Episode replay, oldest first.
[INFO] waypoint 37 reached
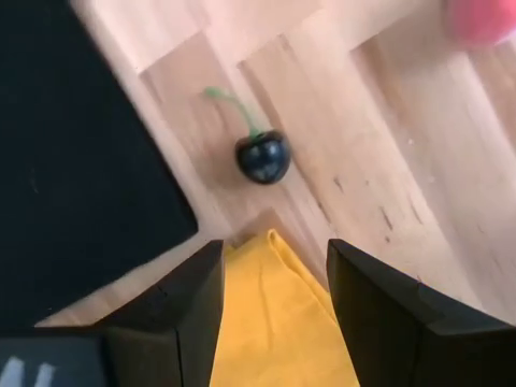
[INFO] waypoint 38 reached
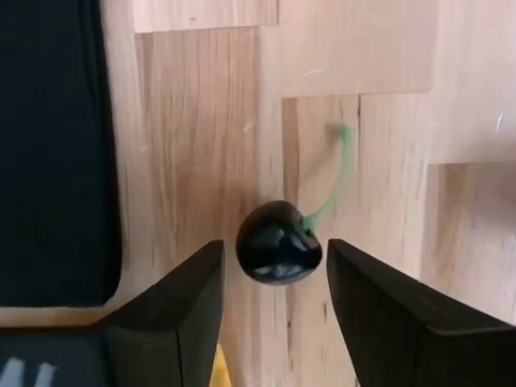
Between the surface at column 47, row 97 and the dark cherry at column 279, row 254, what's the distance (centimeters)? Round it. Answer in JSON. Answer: {"estimate_cm": 8}
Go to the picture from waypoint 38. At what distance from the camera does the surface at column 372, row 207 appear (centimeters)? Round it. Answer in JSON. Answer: {"estimate_cm": 12}
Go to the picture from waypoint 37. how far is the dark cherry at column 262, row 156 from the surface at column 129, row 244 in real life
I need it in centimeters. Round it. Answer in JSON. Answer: {"estimate_cm": 8}
